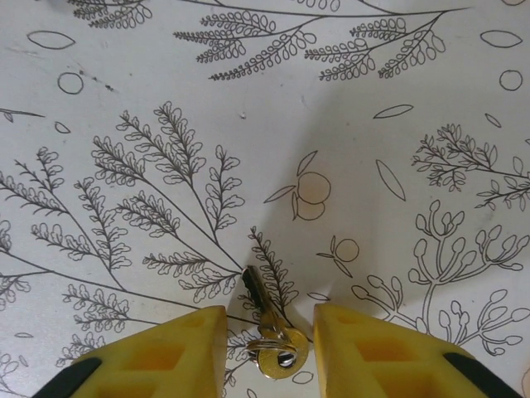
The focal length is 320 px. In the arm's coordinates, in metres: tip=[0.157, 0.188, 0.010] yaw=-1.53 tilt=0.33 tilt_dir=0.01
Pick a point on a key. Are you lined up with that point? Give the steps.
Key: pixel (267, 327)
Spot straight below the gripper: (271, 322)
Gap right in the image ≈ -0.001 m
Gap up in the image ≈ -0.001 m
Image right, in the arm's axes = (cos(yaw), sin(yaw)) = (cos(-1.53), sin(-1.53)) = (0.041, -0.999)
Image up, in the arm's axes = (-sin(yaw), cos(yaw)) = (0.999, 0.041)
Move = gap right · image right + gap up · image up = -0.001 · (0.041, -0.999) + (-0.001) · (0.999, 0.041) = (-0.001, 0.001) m
New position = tip + move = (0.157, 0.188) + (-0.001, 0.001) = (0.156, 0.189) m
Length of the move = √((-0.001)² + 0.001²) = 0.001 m
Lined up (within 0.02 m)? 0.001 < 0.02, so yes
